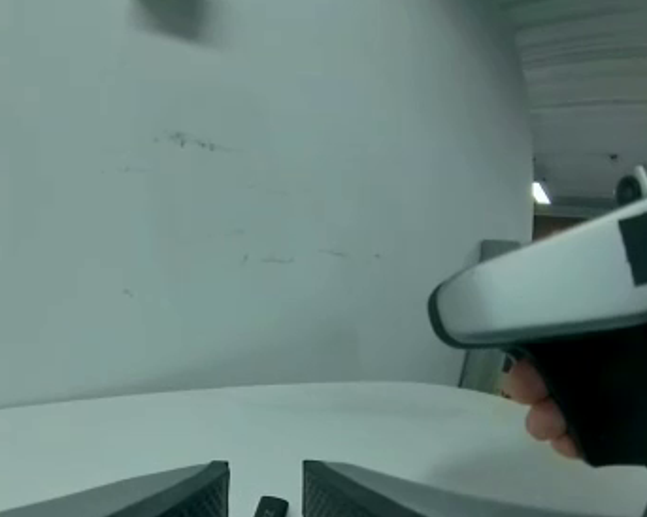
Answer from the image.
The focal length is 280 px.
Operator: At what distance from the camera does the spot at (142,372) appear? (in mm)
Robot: roughly 296 millimeters
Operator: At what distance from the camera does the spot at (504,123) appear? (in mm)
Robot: roughly 1241 millimeters
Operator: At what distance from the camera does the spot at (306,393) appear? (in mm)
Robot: roughly 349 millimeters
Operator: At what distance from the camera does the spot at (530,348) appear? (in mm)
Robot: roughly 91 millimeters
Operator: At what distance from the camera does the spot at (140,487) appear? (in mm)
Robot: roughly 57 millimeters
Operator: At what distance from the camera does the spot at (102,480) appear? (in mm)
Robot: roughly 138 millimeters
